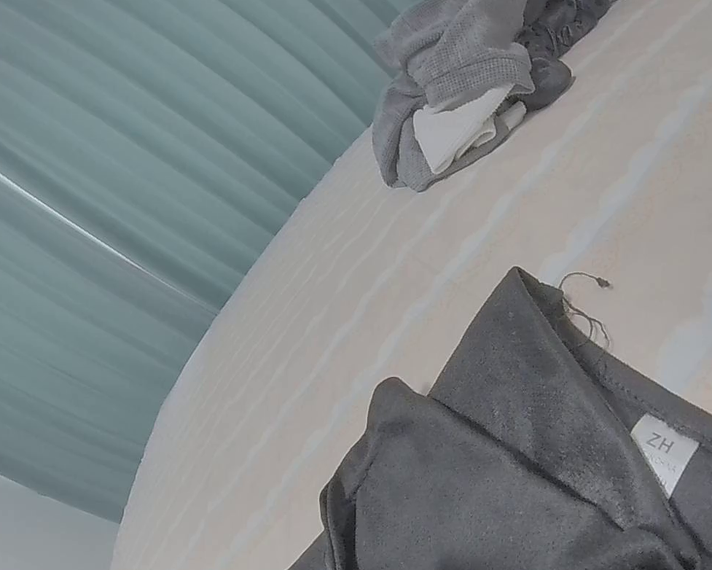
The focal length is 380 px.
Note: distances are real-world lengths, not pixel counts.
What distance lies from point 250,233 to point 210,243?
0.538 ft

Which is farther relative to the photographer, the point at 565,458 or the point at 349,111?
the point at 349,111

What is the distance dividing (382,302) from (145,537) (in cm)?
69.7

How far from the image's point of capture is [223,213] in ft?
5.056

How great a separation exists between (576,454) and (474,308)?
0.365ft

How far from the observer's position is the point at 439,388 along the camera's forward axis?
153 mm

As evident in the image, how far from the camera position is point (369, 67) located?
1.453 metres

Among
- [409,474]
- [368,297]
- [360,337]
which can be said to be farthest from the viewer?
[368,297]

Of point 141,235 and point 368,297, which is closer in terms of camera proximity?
point 368,297

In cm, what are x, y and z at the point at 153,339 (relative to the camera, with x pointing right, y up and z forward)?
(-92.0, -20.0, 165.9)

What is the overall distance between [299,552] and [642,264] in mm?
231

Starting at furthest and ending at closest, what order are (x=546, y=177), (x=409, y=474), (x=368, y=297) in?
(x=368, y=297)
(x=546, y=177)
(x=409, y=474)

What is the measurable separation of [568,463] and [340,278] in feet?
1.073

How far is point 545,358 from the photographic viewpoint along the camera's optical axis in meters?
0.116

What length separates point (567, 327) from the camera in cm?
13.2

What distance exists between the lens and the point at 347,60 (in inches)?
56.44

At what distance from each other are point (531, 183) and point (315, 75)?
4.699 feet

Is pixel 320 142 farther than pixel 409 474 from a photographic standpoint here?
Yes

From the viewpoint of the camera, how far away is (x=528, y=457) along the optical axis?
101 millimetres

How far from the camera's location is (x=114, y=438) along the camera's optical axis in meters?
1.778

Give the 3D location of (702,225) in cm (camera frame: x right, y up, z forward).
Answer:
(13.2, 3.3, 11.3)

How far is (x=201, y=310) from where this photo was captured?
5.433 feet

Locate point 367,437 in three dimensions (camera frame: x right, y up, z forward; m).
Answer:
(0.004, -0.070, 0.167)
